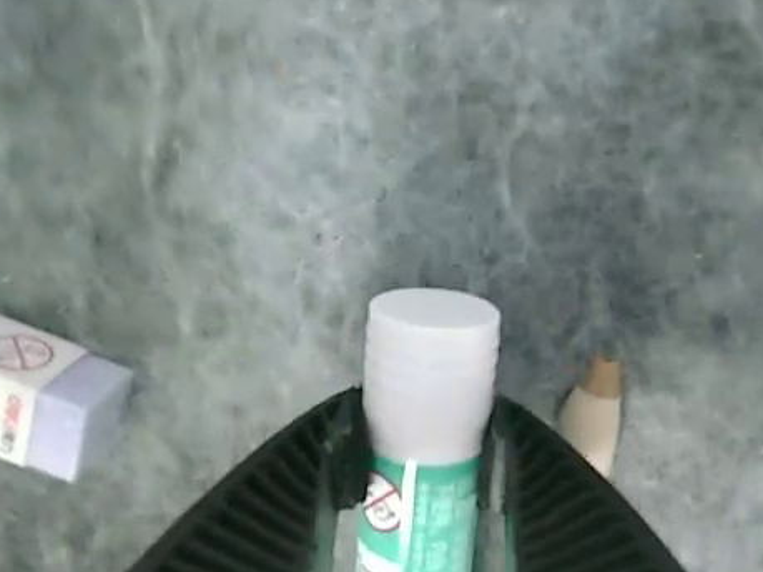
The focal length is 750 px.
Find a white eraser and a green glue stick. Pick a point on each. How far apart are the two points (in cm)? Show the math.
White eraser: pixel (12, 394), depth ≈ 12.0 cm
Green glue stick: pixel (433, 348), depth ≈ 10.8 cm
Offset across the image ≈ 6.8 cm
Depth offset = 12.0 − 10.8 = 1.2 cm
Distance = √(offset across the image² + depth offset²) = √(6.8² + 1.2²) = 6.9 cm
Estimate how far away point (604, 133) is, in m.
0.115
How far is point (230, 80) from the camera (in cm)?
11.7
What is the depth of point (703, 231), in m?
0.118
